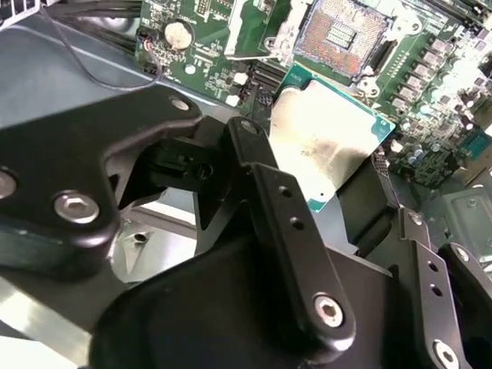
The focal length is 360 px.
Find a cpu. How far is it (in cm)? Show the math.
Location: (325, 137)
Endpoints: (277, 99), (355, 169)
Size in the image = √((355 - 277)² + (169 - 99)²) = 105 px
True size ≈ 4.4 cm
Distance from the camera = focal length · true size / size in the image = 360 · 4.4 / 105 = 15.1 cm
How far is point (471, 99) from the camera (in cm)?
30.1
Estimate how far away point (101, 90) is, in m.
0.260
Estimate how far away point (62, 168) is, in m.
0.069
